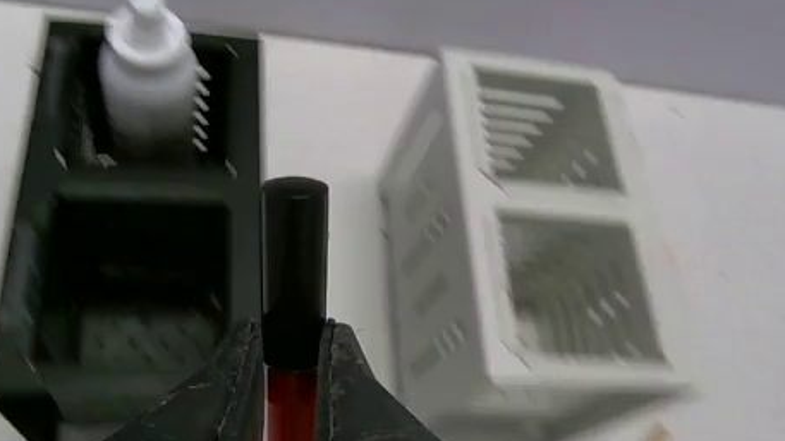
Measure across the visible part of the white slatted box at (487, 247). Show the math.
Actual size: about 15.6 cm
Edge pixels: (388, 257), (655, 232)
Apparent size = sqrt((655 - 388)^2 + (257 - 232)^2) = 268 px
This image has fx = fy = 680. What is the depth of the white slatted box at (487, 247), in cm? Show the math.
Distance = focal length * actual size / apparent size = 680 * 15.6 / 268 = 39.6 cm
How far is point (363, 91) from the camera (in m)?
0.516
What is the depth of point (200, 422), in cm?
8.8
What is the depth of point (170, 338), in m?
0.377
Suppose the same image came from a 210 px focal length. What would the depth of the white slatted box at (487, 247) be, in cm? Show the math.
Distance = focal length * actual size / apparent size = 210 * 15.6 / 268 = 12.2 cm
